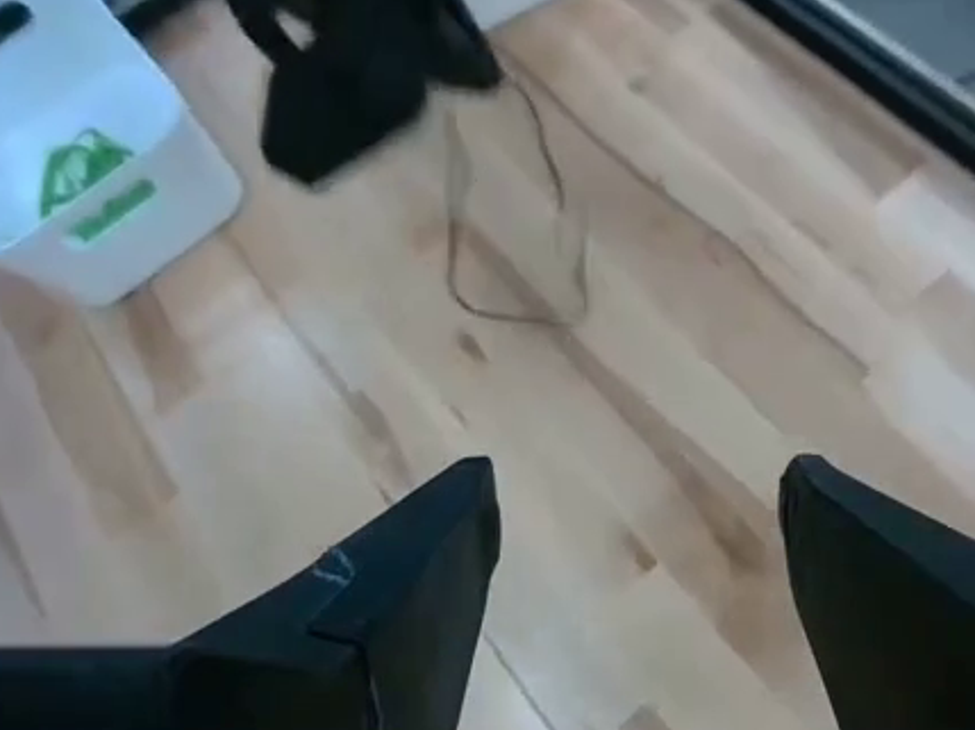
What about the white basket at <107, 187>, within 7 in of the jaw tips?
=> No.
